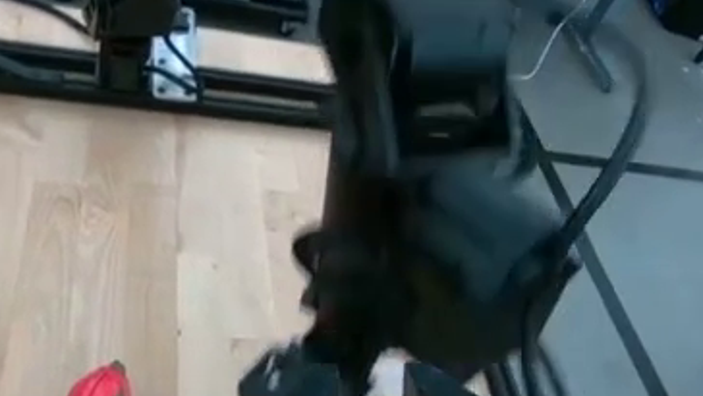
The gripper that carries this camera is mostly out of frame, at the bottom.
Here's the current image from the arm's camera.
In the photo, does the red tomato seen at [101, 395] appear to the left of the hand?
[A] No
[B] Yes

B

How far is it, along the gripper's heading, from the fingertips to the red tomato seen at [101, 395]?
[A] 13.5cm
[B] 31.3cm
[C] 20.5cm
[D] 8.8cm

B

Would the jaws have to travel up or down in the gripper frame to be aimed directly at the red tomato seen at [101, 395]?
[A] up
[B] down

B

